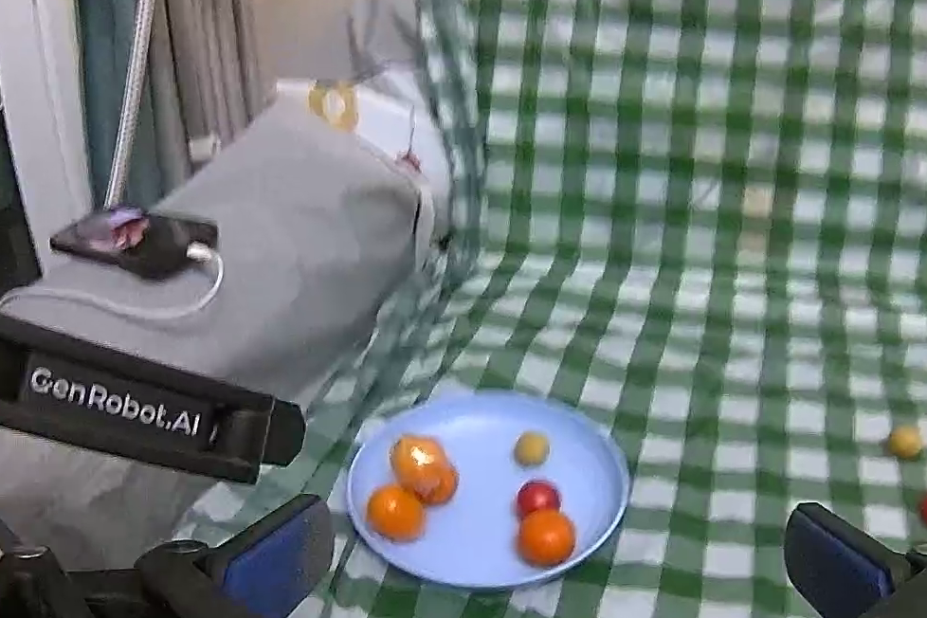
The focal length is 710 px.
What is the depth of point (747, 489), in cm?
51.0
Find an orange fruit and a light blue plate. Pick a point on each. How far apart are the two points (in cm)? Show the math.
Orange fruit: pixel (547, 535), depth ≈ 43.3 cm
Light blue plate: pixel (463, 548), depth ≈ 45.1 cm
Gap across the image ≈ 5.8 cm
Depth gap = 45.1 − 43.3 = 1.8 cm
Distance = √(gap across the image² + depth gap²) = √(5.8² + 1.8²) = 6.1 cm
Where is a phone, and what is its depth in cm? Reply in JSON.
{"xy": [147, 245], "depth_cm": 45.8}
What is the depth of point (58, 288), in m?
0.422
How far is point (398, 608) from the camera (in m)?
0.407
